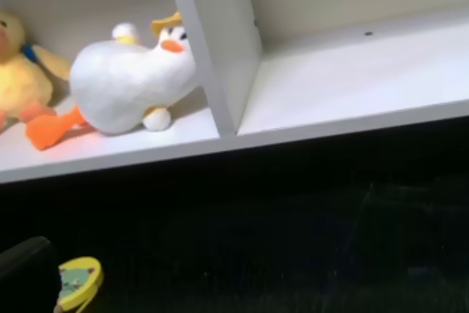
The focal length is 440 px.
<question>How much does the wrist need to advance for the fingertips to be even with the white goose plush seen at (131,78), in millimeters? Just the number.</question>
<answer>238</answer>
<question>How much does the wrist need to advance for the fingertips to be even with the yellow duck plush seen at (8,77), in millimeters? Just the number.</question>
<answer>325</answer>
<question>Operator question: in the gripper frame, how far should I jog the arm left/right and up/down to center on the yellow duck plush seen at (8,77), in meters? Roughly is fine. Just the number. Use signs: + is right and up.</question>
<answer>[-0.27, -0.10]</answer>
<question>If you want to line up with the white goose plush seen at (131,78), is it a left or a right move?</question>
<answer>left</answer>
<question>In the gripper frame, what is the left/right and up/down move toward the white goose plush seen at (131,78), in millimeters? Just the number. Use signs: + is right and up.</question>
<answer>[-111, -63]</answer>
